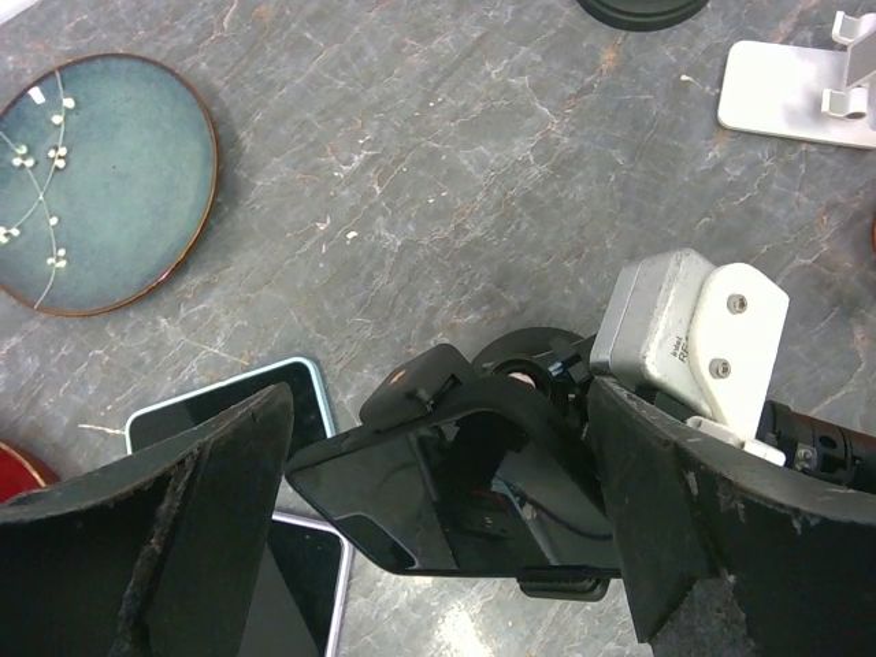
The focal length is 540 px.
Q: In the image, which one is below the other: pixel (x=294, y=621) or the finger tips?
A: pixel (x=294, y=621)
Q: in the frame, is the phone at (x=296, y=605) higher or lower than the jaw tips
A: lower
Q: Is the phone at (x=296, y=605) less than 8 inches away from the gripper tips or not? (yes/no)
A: no
